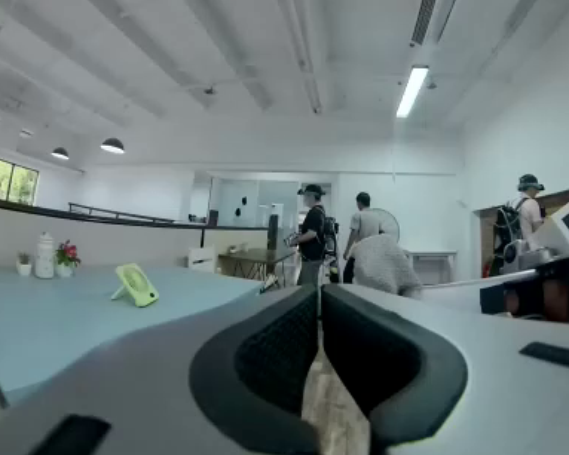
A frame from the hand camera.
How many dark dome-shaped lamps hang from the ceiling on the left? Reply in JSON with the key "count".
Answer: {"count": 2}
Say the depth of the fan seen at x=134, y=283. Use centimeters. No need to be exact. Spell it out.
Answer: seventy-seven centimetres
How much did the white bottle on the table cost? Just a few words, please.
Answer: Can't tell from the photo.
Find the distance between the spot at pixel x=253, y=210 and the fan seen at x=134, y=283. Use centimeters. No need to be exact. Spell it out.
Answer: five hundred sixty-nine centimetres
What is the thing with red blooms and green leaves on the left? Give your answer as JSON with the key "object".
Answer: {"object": "potted flowering plant"}
